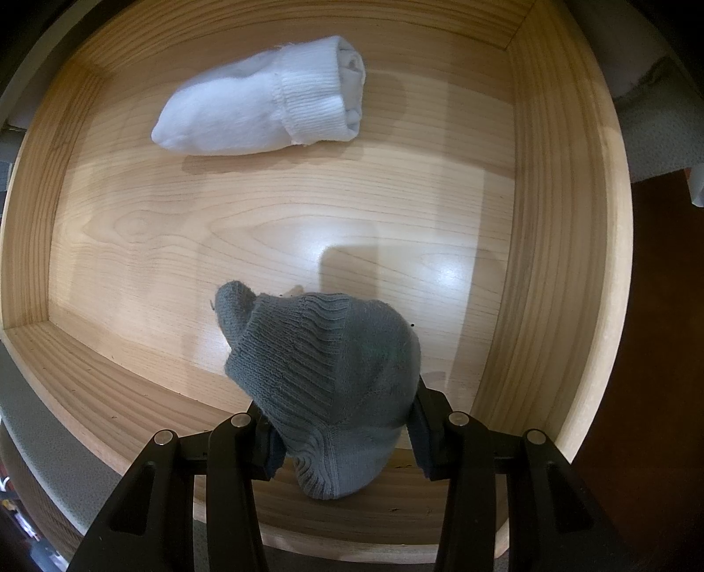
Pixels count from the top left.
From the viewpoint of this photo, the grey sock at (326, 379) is 7.4 cm away.
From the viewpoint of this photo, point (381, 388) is 8.0 cm away.
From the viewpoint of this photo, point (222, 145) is 9.8 cm away.
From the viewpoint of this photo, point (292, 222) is 12.7 cm away.
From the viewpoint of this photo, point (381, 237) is 12.5 cm away.
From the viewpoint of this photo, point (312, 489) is 8.7 cm away.
